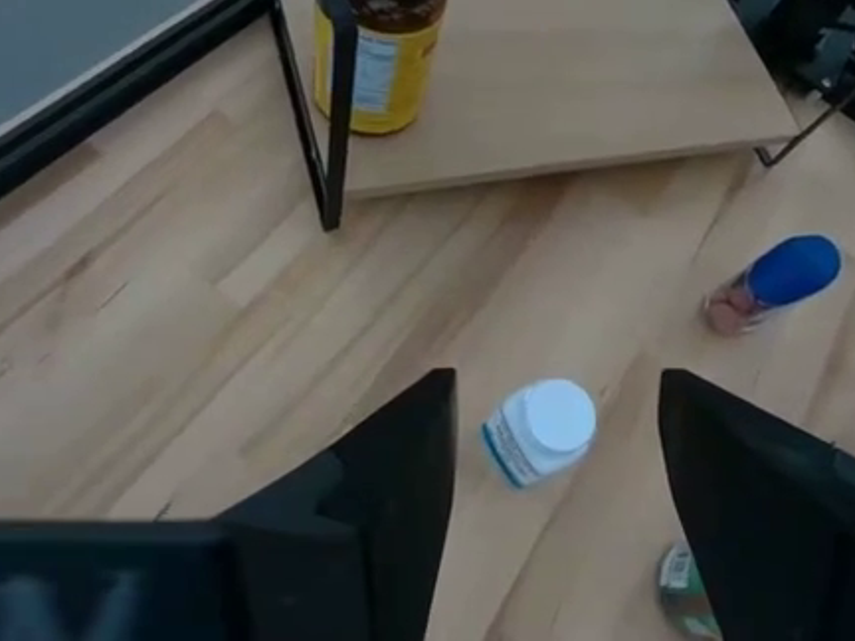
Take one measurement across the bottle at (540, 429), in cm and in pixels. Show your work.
True span: about 4.8 cm
Edge pixels: (520, 389), (561, 470)
Span in pixels = sqrt((561 - 520)^2 + (470 - 389)^2) = 91 px
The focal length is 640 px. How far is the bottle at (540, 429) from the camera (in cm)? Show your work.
Distance from the camera = focal length * true span / span in pixels = 640 * 4.8 / 91 = 33.8 cm
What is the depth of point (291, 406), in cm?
38.1
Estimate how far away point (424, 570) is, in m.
0.082
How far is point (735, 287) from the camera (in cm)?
45.7
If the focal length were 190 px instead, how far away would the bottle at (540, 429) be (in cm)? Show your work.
Distance from the camera = focal length * true span / span in pixels = 190 * 4.8 / 91 = 10.0 cm
